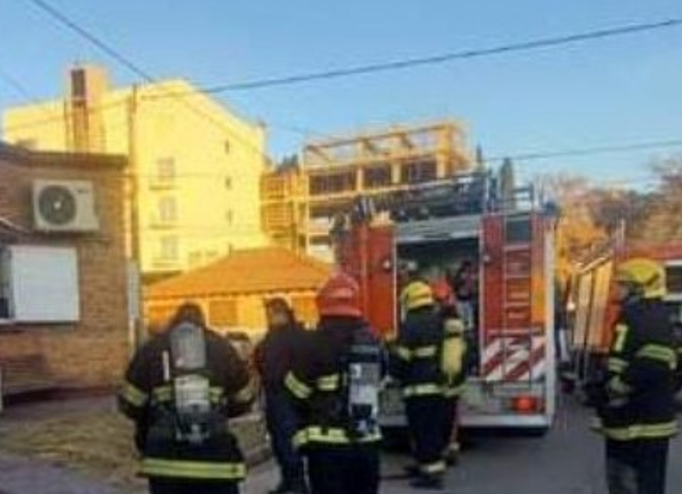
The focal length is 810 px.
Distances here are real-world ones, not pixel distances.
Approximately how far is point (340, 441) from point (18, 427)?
5790 millimetres

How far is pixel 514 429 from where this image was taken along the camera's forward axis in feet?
30.8

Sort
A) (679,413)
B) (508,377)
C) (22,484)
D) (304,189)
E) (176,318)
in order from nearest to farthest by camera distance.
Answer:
(176,318) < (22,484) < (508,377) < (679,413) < (304,189)

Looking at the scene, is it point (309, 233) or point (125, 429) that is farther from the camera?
point (309, 233)

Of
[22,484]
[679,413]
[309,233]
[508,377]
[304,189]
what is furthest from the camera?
[304,189]

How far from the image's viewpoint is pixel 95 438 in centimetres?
870

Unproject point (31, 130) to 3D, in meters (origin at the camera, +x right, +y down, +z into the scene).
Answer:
(-19.24, -7.27, 48.72)

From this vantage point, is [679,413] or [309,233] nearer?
[679,413]

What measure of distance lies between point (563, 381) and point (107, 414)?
33.5 ft

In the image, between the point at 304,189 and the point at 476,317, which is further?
the point at 304,189

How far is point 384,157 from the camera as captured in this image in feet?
171

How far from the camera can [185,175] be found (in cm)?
4858

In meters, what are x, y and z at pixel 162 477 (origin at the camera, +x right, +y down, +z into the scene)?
(-1.00, 1.29, 4.37)

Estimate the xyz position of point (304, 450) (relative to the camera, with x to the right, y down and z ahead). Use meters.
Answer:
(-0.23, 1.26, 4.96)

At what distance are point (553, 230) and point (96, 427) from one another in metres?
5.73

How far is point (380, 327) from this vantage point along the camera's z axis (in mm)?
9272

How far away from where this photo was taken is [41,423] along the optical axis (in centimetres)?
944

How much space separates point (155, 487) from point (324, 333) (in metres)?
1.40

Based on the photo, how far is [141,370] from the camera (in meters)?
4.49

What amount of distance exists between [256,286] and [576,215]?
23369 millimetres

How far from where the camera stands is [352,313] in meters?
5.17

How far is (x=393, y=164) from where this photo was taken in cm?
5112

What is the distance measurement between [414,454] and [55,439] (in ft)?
12.7
